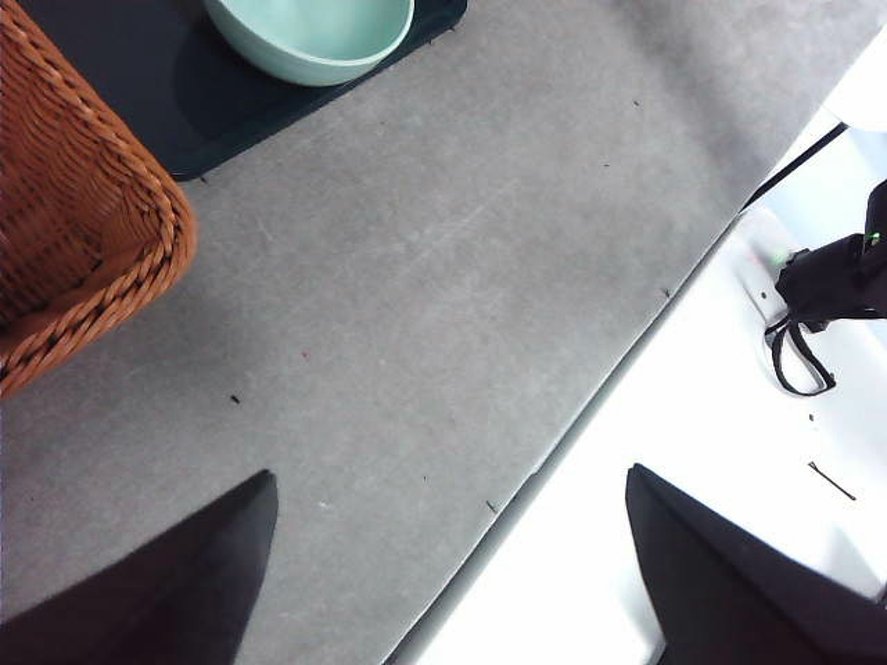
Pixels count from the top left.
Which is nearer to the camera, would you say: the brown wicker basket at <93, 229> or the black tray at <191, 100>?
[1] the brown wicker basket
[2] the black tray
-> 1
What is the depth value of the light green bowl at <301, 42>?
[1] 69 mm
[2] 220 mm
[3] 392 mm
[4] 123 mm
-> 3
